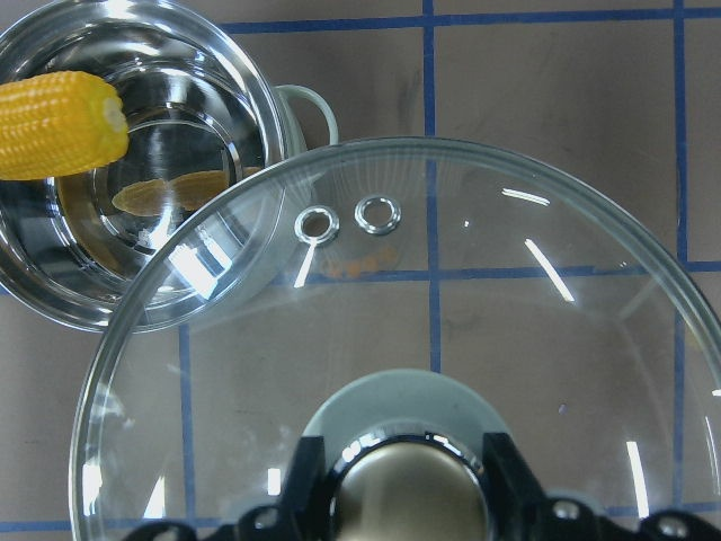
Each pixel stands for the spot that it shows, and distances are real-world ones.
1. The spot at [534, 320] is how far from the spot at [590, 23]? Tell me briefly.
Estimated: 28.0cm.
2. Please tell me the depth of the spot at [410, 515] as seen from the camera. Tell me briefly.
12.7cm or so.
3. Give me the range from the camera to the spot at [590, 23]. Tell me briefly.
Around 47.9cm.
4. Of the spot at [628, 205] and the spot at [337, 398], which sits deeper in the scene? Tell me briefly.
My answer is the spot at [628, 205].
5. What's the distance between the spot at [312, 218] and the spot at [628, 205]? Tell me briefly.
Around 37.7cm, point to point.
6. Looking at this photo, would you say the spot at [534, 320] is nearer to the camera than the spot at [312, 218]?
No.
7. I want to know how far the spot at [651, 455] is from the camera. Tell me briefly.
Maybe 46.2cm.
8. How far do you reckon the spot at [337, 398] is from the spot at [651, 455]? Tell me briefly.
roughly 42.1cm
